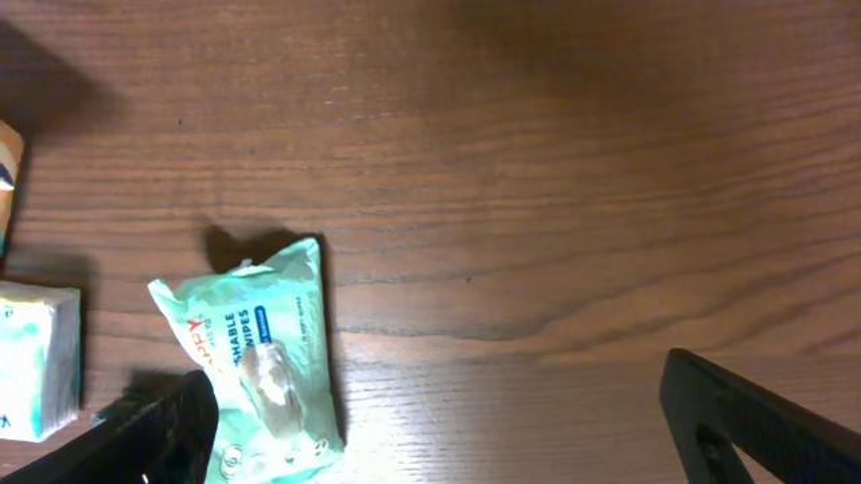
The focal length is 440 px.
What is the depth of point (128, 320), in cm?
23.5
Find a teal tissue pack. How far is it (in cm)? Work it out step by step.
Pixel: (41, 309)
Edges: (40, 287), (40, 441)
Size in pixels = 441 − 287 = 154 px
Actual size ≈ 7.6 cm
Depth = focal length × actual size ÷ size in pixels = 440 × 7.6 ÷ 154 = 21.7 cm
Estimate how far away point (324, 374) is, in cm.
22.3
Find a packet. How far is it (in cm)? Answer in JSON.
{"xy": [244, 315], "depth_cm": 19.6}
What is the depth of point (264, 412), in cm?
19.4
